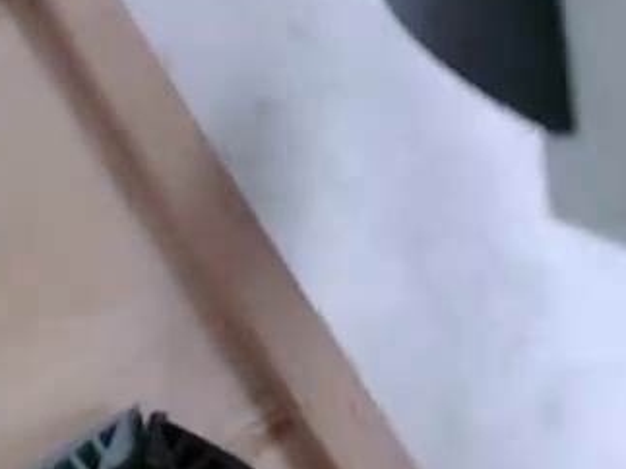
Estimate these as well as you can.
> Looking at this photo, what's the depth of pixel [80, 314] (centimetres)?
12 cm
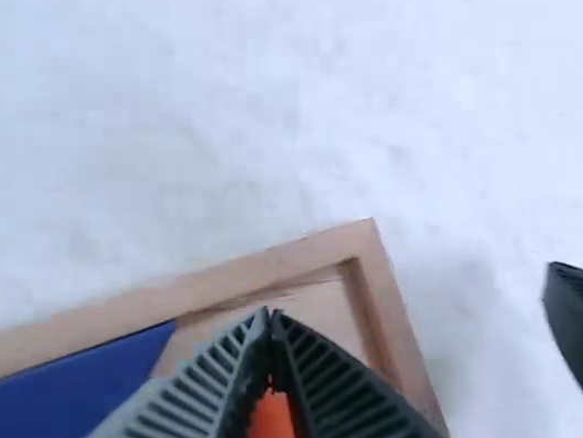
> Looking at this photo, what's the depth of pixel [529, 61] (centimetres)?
19 cm
